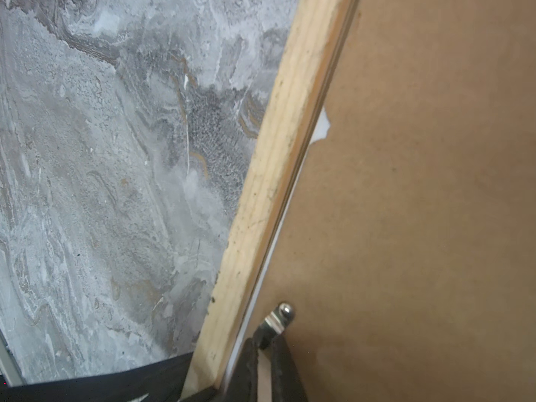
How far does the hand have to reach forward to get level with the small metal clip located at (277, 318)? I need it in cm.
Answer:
~1 centimeter
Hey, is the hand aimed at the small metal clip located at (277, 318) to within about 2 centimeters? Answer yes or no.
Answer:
yes
